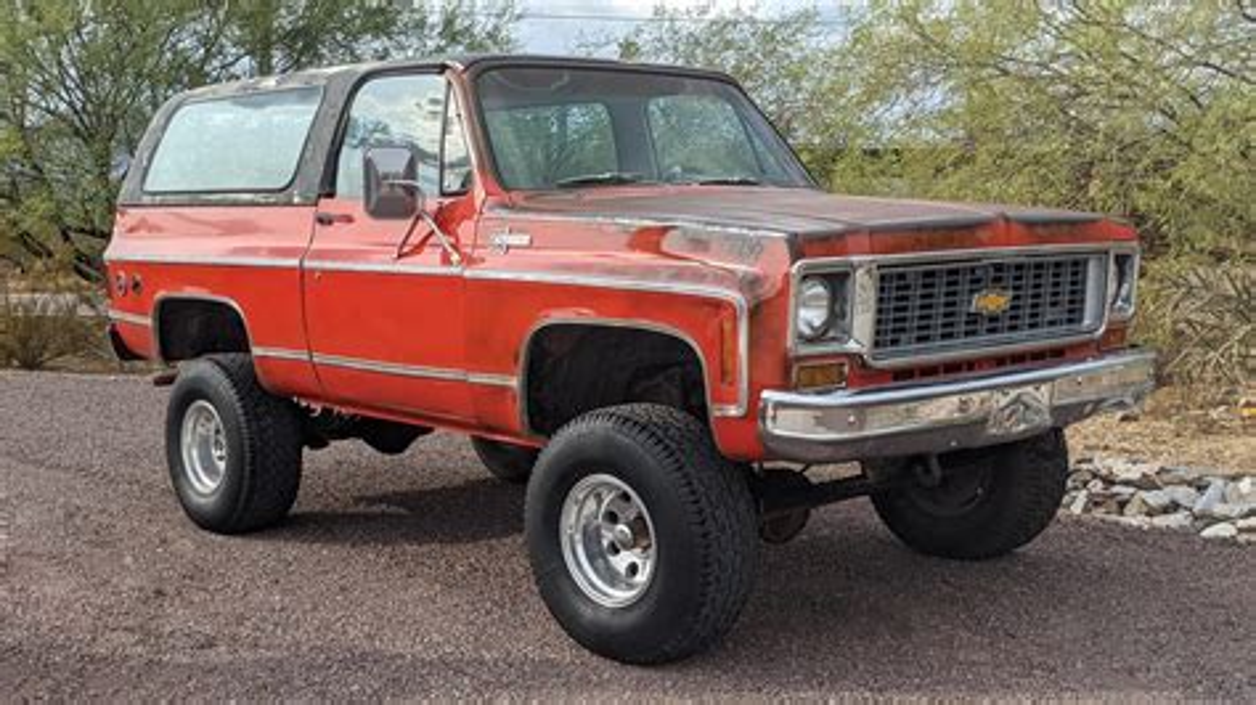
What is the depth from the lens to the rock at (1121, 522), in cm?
718.8
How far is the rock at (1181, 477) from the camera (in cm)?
800.8
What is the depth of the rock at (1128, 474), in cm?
806.2
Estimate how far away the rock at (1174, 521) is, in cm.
713.1
